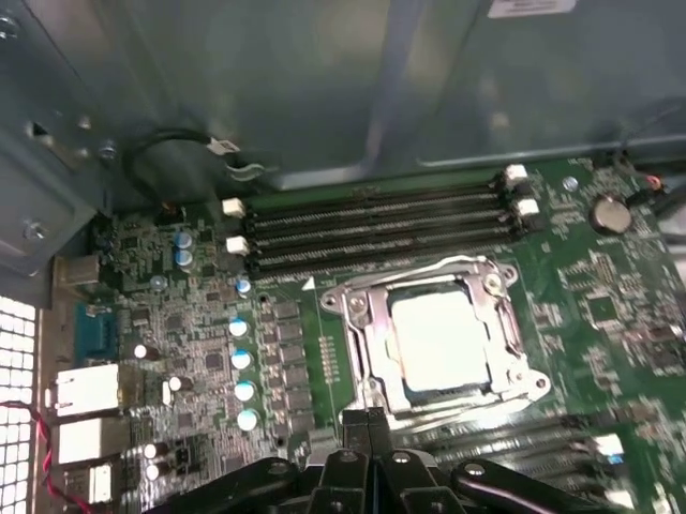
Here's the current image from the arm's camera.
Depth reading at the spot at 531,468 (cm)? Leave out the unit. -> 19
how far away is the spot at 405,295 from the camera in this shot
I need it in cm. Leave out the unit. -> 21
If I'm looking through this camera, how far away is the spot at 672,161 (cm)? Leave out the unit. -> 27
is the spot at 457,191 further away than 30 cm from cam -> no
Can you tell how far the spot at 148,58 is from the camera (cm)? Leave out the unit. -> 14
